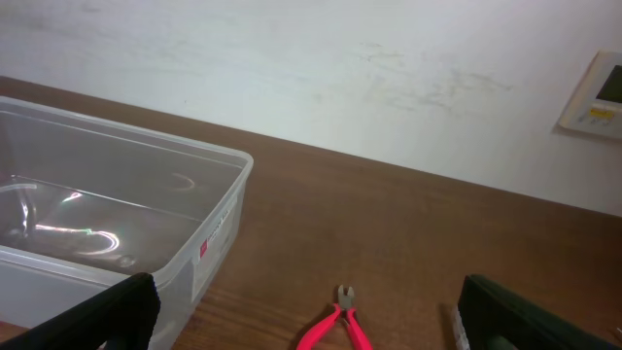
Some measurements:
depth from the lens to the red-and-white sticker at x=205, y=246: 244 millimeters.
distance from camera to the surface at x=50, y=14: 606 millimeters.
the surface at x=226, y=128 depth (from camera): 635 millimeters.
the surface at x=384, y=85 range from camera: 557 millimeters.
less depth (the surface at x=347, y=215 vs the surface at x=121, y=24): The surface at x=347, y=215.
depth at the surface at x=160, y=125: 596 millimeters.
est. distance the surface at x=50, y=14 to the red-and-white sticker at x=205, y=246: 665 millimeters.
